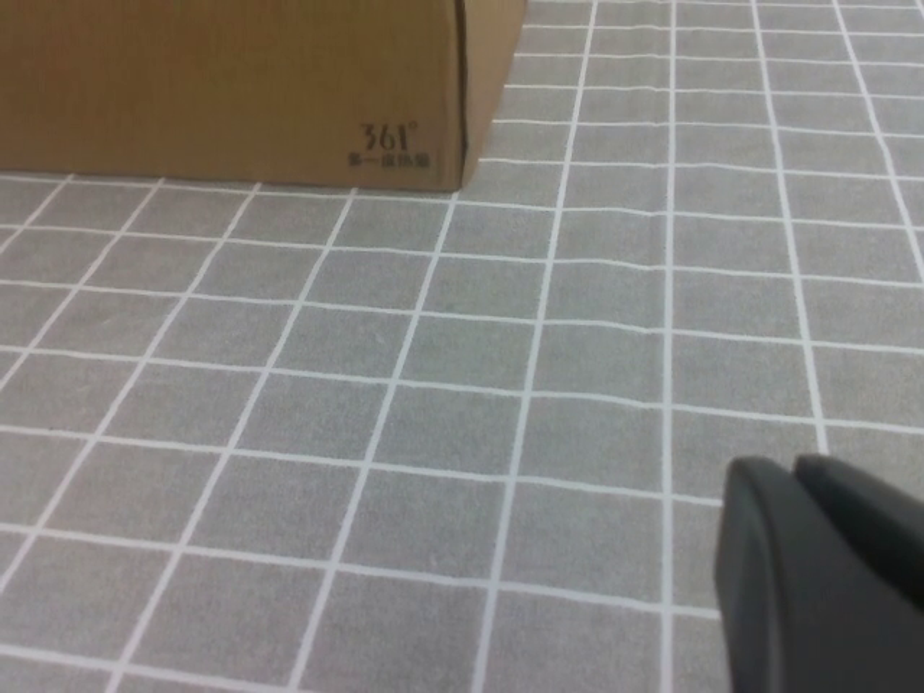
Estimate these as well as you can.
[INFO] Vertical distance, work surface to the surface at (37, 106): 3.7cm
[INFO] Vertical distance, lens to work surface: 21.8cm
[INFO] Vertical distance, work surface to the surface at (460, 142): 2.6cm
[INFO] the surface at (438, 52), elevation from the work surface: 6.8cm
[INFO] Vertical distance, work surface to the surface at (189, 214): 0.0cm
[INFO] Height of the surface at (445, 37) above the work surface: 7.4cm
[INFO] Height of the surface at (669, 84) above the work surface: 0.0cm
